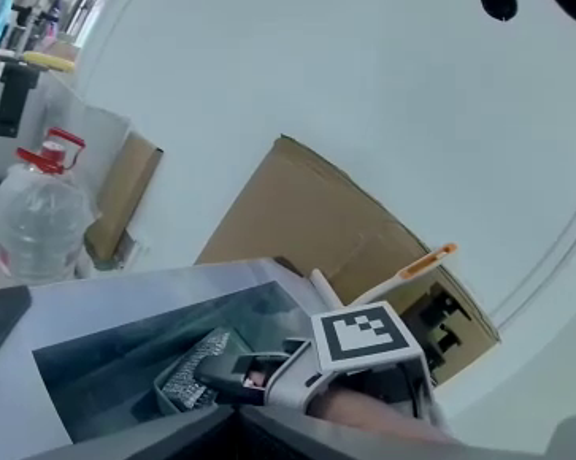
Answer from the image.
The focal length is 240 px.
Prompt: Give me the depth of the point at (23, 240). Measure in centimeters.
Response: The camera is separated from the point at (23, 240) by 37.6 centimeters.

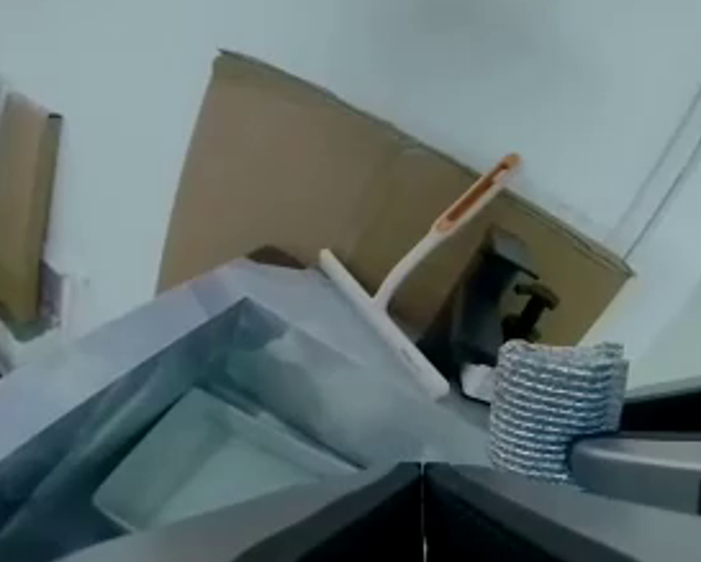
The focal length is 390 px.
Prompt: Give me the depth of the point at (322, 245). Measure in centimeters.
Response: The camera is separated from the point at (322, 245) by 51.5 centimeters.

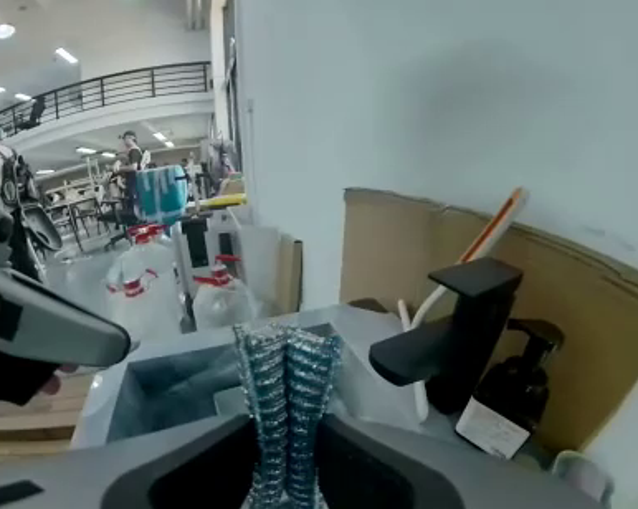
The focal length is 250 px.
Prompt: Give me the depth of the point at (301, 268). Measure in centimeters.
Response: The camera is separated from the point at (301, 268) by 105.7 centimeters.

